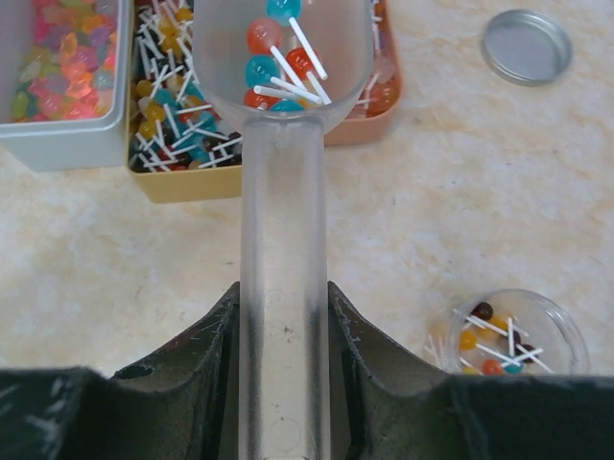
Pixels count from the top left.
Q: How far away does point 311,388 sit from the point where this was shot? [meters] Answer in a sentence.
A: The distance between the lens and point 311,388 is 0.105 m.
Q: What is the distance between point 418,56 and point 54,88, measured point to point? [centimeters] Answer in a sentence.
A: The real-world distance between point 418,56 and point 54,88 is approximately 33.0 cm.
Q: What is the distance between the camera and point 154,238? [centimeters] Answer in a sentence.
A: The z-distance from the camera to point 154,238 is 32.7 cm.
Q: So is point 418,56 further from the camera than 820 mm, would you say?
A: nope
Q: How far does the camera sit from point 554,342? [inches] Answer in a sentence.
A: Seen from the camera, point 554,342 lies at a depth of 12.4 in.
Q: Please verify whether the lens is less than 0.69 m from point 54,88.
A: yep
